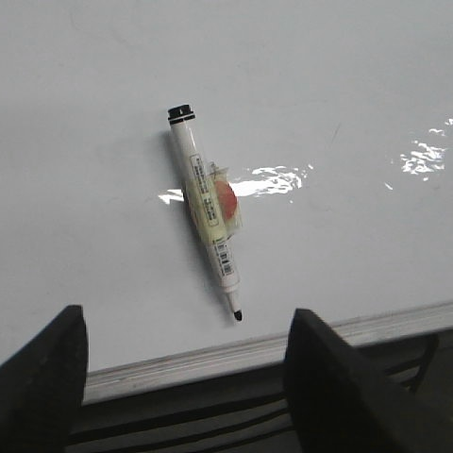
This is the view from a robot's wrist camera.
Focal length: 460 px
the marker sideways correction (centimeters) ... right by 1
end effector to the marker axial (centimeters) ... 16
